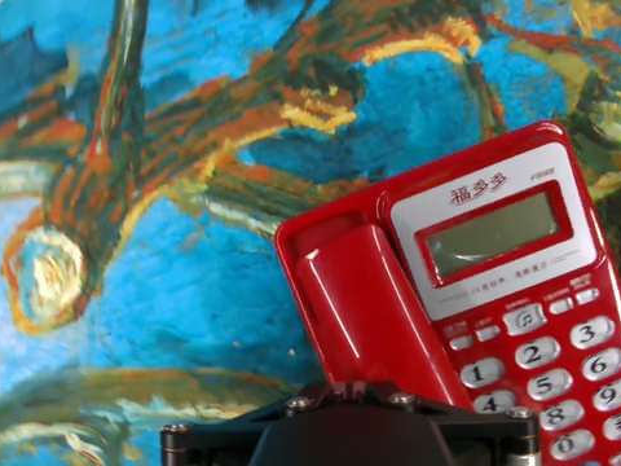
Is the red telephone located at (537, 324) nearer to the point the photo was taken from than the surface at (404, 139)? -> yes
